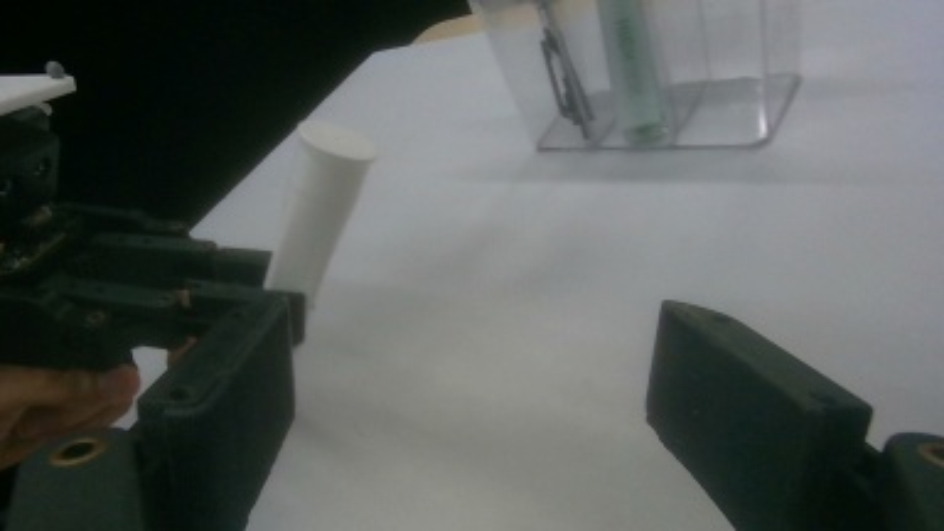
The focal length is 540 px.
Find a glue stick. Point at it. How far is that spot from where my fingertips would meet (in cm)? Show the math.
Where the fingertips would meet: at (464, 336), depth ≈ 11.2 cm
Glue stick: at (323, 222), depth ≈ 17.8 cm
Forward = object depth - fingertip depth = 17.8 - 11.2 = 6.6 cm
Right of the fingertips ≈ -4.2 cm
Down from the fingertips ≈ -3.3 cm
Distance = √(forward² + right² + down²) = √(6.6² + (-4.2)² + (-3.3)²) = 8.5 cm
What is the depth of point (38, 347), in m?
0.17
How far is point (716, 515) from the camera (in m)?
0.15
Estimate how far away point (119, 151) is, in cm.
86.3
